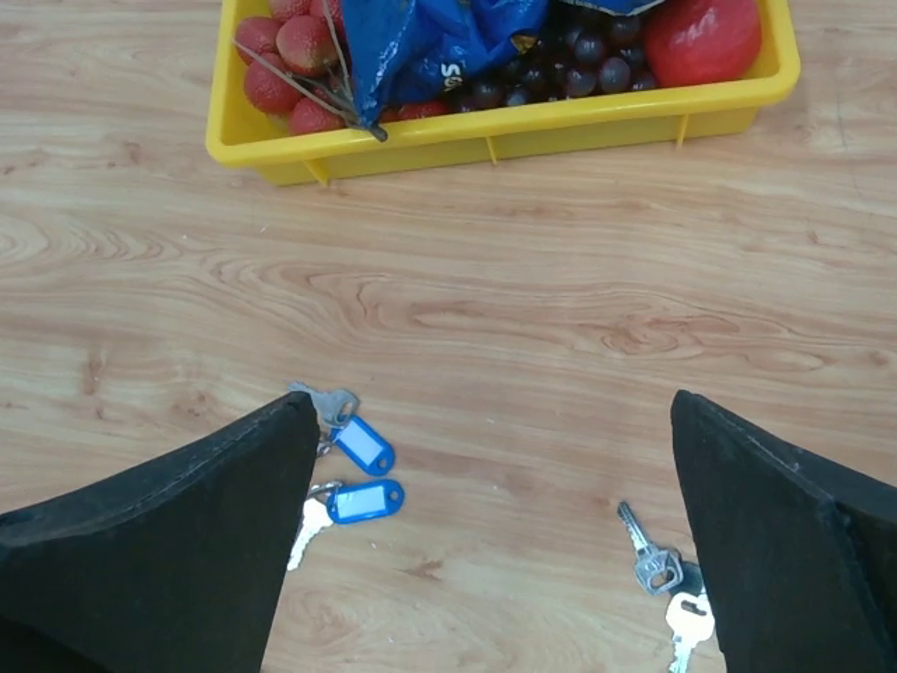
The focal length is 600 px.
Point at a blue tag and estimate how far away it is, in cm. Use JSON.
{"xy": [366, 501], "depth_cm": 37.1}
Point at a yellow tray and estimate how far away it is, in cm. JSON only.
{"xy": [684, 112], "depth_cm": 35.8}
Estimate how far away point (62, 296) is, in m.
0.453
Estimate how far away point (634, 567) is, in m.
0.341
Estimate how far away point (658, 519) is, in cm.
34.6
